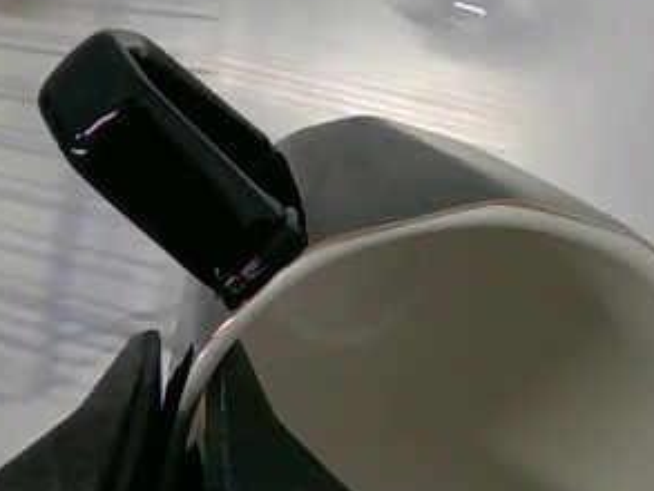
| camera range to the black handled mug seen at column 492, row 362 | 18.6 centimetres |
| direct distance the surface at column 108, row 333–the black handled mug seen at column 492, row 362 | 34.0 centimetres |
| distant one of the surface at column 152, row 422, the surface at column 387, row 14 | the surface at column 387, row 14 |
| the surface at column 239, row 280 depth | 12.9 centimetres |
